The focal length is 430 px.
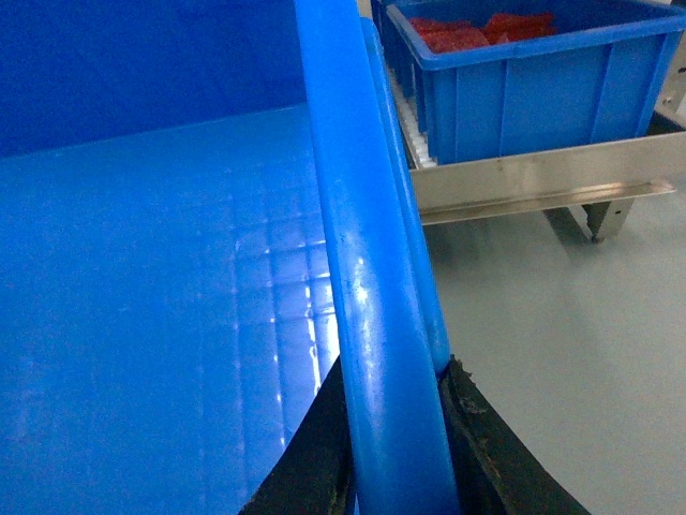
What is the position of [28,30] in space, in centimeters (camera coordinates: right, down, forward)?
(-18.8, -13.9, 25.1)

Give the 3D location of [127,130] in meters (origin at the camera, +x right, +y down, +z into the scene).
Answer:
(-0.152, -0.094, 0.291)

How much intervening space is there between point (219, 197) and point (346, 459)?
0.234 meters

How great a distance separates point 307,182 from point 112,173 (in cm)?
13.4

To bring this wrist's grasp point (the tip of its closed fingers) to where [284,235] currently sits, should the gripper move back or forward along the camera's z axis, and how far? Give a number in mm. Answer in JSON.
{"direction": "forward", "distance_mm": 161}

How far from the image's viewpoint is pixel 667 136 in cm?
63.7

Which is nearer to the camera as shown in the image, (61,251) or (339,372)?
(339,372)

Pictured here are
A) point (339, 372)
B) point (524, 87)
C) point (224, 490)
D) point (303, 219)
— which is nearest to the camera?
point (339, 372)

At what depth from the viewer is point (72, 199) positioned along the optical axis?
0.928 feet

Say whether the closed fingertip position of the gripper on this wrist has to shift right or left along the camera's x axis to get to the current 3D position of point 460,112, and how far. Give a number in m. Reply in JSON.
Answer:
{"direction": "right", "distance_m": 0.146}

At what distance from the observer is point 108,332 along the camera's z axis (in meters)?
0.251

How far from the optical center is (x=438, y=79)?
0.590m

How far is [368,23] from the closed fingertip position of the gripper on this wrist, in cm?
9.6

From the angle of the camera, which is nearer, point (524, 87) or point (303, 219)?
point (303, 219)

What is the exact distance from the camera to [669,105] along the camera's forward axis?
66.3cm

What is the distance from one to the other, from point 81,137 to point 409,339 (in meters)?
0.315

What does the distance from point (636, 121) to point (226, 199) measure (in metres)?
0.646

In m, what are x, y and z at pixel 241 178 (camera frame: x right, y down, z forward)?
(-0.070, -0.057, 0.276)

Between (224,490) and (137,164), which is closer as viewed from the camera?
(224,490)

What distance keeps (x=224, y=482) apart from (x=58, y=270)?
0.556 ft

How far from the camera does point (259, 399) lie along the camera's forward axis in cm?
22.6

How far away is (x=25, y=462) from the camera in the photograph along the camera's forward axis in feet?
0.737

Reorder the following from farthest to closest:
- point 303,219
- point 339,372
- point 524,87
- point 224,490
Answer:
point 524,87
point 303,219
point 224,490
point 339,372

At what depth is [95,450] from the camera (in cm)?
22.6

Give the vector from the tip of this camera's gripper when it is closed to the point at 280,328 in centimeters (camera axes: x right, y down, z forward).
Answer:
(-4.9, 1.2, 14.0)

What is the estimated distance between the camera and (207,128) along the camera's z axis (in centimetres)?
29.2
